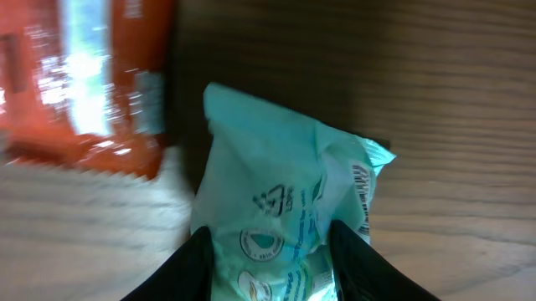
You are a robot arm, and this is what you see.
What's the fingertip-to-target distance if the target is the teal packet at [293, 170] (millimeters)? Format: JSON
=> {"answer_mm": 32}
